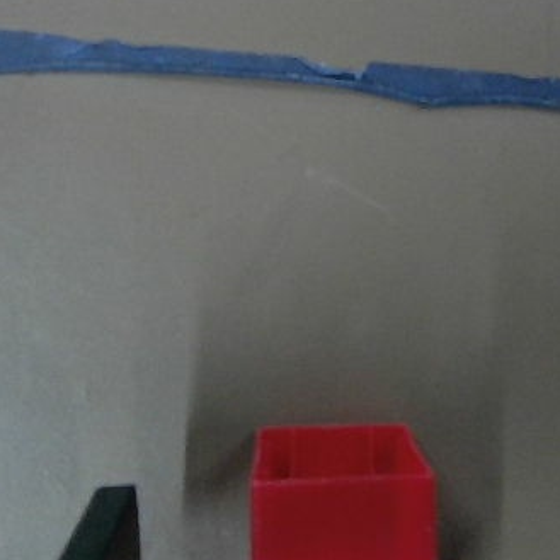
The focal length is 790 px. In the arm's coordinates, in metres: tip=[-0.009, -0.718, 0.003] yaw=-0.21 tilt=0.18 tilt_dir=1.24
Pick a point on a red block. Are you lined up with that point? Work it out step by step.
Red block: at (346, 511)
Where the gripper would land: (356, 506)
Offset right in the picture ~ -0.004 m
Offset up in the picture ~ 0.007 m
Picture right, in the arm's axes = (cos(yaw), sin(yaw)) = (cos(-0.21), sin(-0.21)) = (0.978, -0.208)
Picture up, in the arm's axes = (-sin(yaw), cos(yaw)) = (0.208, 0.978)
Move = offset right * picture right + offset up * picture up = -0.004 * (0.978, -0.208) + 0.007 * (0.208, 0.978) = (-0.002, 0.008) m
New position = tip + move = (-0.009, -0.718) + (-0.002, 0.008) = (-0.011, -0.710) m
Length of the move = sqrt((-0.002)**2 + 0.008**2) = 0.008 m
Lined up (within 0.02 m)? 0.008 < 0.02, so yes
